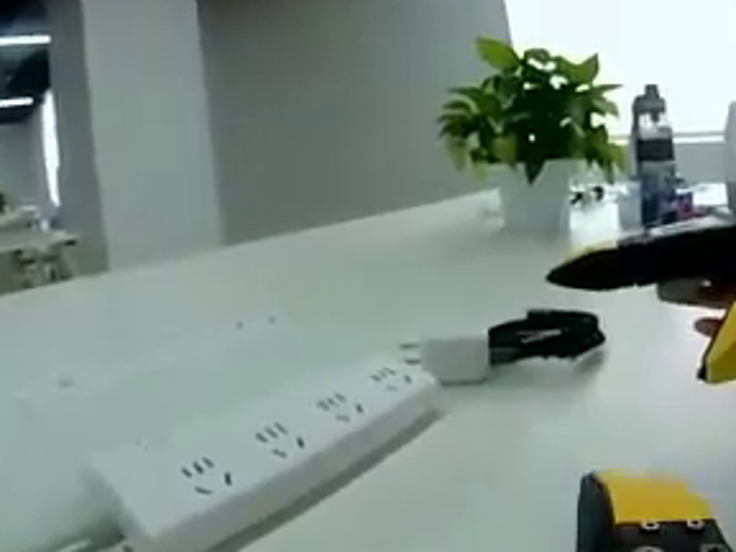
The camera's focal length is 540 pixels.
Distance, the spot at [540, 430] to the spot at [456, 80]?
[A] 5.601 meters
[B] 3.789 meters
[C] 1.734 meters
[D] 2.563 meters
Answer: [D]
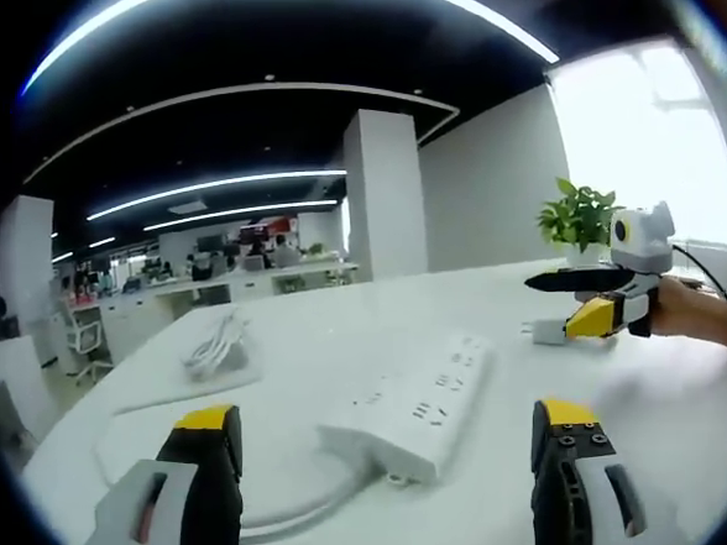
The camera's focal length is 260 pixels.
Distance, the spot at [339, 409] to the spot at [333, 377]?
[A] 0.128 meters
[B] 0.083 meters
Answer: [A]
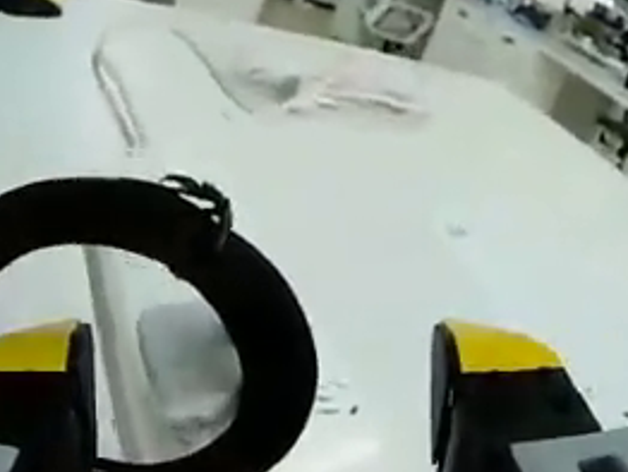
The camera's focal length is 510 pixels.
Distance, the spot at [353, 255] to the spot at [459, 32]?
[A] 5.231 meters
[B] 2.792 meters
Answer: [B]
